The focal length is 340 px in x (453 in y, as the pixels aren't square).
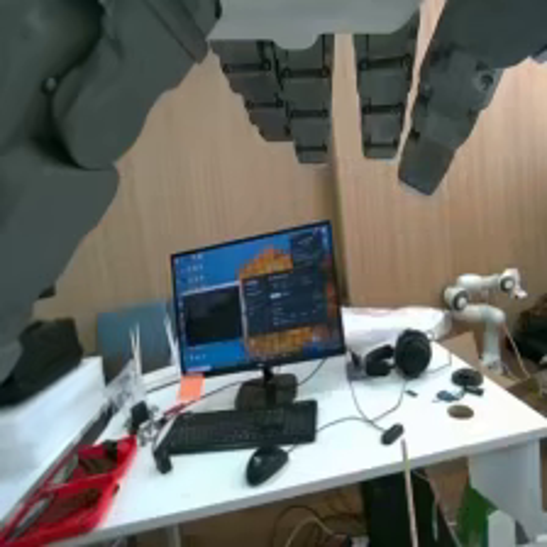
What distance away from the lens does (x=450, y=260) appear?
8.740ft

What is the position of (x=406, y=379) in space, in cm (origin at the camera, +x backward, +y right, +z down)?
(-103.3, 40.1, 25.1)

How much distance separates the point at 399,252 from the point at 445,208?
0.460 m

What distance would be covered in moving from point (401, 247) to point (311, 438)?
203.6 cm

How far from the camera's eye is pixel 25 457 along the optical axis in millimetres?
971

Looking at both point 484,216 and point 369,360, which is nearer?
point 369,360

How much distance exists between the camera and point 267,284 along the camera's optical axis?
109.0 cm

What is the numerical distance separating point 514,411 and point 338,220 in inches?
78.19

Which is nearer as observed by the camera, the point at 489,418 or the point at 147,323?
the point at 489,418

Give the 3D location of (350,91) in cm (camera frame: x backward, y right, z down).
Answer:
(-256.9, 56.4, -105.0)

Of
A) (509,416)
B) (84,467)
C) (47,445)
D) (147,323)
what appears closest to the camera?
(509,416)

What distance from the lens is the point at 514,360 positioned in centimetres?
270.8

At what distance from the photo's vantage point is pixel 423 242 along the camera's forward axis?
2.633m

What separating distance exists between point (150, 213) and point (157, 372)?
5.099 ft

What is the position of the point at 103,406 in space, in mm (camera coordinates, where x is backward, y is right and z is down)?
(-1314, -685, 400)

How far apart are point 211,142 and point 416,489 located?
2.343 metres

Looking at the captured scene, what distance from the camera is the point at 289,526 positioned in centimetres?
166.4

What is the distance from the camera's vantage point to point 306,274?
42.29 inches

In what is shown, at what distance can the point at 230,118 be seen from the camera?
2.713 m

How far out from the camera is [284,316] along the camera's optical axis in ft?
3.547

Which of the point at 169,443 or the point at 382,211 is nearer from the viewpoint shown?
the point at 169,443

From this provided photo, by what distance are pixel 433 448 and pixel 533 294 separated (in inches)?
108.96

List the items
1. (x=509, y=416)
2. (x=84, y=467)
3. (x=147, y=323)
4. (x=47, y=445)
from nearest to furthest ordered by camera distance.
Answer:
(x=509, y=416) → (x=84, y=467) → (x=47, y=445) → (x=147, y=323)
